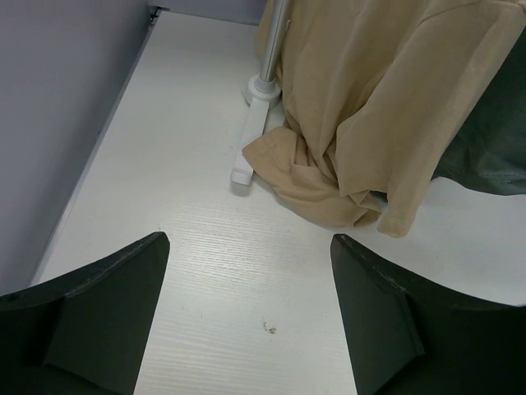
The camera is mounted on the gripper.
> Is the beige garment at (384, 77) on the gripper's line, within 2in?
no
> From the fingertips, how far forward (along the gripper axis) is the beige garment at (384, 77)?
0.158m
